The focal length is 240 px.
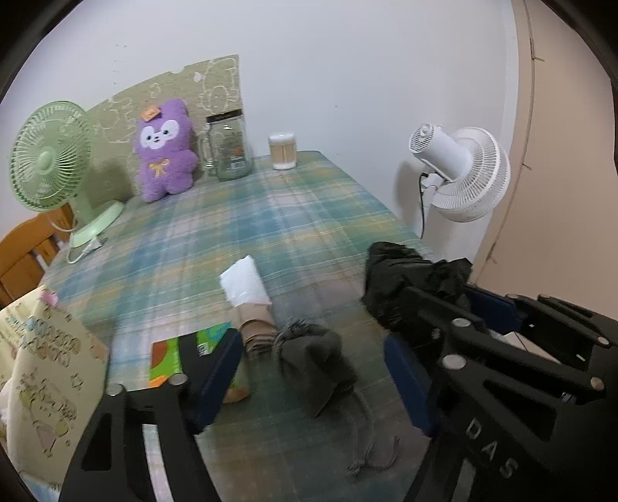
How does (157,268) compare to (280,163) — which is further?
(280,163)

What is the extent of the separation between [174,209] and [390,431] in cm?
44.1

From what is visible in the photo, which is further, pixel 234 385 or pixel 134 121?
pixel 134 121

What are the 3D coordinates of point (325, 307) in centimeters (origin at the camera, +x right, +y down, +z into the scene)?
(1.1, 3.2, 19.9)

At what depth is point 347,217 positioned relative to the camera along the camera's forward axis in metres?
0.300

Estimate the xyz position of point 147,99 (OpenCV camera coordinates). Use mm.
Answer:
(-376, -392, 336)

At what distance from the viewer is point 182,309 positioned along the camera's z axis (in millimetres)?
203

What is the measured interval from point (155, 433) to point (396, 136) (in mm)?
792

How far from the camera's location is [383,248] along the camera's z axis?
0.494ft

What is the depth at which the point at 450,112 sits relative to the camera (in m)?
0.561

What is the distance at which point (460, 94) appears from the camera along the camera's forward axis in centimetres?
51.7

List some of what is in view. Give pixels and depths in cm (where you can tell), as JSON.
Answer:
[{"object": "tan rolled cloth", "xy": [256, 324], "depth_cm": 16.8}, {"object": "white folded cloth", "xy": [243, 284], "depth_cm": 20.1}, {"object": "yellow gift bag", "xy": [42, 370]}, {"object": "purple plush", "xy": [164, 151], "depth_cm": 36.5}]

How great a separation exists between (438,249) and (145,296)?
3.652 feet

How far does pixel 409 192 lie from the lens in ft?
2.422

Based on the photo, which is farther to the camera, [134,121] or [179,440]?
[134,121]

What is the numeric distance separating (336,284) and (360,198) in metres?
0.178

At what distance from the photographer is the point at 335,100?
48.3cm

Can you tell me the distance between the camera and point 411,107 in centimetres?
53.5
